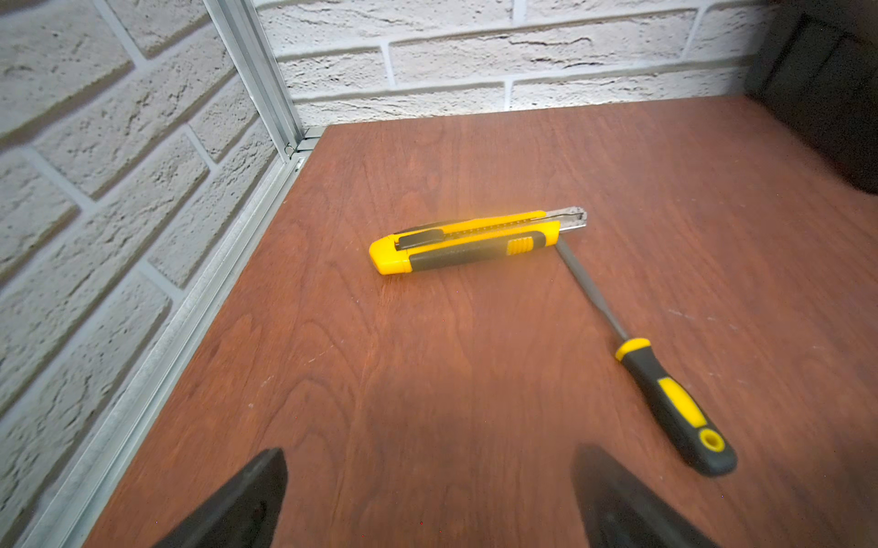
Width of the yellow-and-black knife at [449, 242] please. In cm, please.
3.1 centimeters.
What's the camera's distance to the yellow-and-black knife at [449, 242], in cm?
21.8 centimeters.
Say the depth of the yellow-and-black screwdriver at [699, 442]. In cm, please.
13.0 centimeters.
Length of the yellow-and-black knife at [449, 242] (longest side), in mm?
157 millimeters.
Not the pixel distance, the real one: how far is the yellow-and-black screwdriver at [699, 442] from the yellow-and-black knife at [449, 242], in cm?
16.1 centimeters.
